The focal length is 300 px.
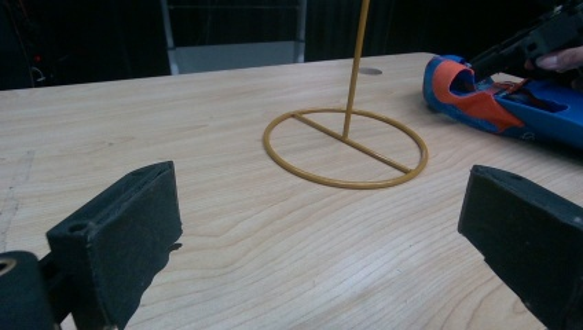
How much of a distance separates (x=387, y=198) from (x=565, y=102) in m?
0.262

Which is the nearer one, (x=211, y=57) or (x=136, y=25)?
(x=136, y=25)

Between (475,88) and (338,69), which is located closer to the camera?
(475,88)

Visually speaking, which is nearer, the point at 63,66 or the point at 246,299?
the point at 246,299

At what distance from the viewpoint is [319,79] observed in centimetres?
48.1

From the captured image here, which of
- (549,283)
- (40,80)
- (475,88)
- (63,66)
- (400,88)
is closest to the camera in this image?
(549,283)

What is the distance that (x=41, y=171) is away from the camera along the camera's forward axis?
0.239m

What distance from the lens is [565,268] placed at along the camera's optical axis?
0.207ft

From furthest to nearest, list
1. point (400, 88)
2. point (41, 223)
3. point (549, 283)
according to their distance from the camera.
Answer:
point (400, 88)
point (41, 223)
point (549, 283)

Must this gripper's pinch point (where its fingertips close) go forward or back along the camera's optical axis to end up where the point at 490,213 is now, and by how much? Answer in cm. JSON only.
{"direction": "back", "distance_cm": 3.1}

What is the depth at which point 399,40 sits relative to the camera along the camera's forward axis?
1470mm

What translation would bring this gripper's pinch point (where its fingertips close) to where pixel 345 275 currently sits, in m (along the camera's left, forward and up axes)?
(-0.021, 0.054, -0.054)

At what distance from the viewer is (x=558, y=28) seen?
32.1 centimetres

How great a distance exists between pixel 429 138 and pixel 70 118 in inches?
15.27

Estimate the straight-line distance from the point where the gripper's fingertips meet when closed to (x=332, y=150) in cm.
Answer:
17.6

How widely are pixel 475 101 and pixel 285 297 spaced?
30.8 centimetres

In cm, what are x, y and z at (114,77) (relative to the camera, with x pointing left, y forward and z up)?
(88.2, 147.9, 43.8)

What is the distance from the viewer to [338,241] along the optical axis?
189mm

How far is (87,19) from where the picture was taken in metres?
1.357

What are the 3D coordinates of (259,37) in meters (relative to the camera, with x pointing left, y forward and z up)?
(0.214, 1.963, 0.841)

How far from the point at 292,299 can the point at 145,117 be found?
0.270 meters

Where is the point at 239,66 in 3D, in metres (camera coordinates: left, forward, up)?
(0.309, 1.781, 0.590)

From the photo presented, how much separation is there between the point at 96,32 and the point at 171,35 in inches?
12.70

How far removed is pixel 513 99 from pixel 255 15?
1.840m

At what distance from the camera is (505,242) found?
0.256 ft

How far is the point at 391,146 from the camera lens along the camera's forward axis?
0.979 ft

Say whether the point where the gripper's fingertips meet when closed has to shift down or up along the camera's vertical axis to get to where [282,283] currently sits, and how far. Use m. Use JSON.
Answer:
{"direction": "down", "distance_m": 0.057}
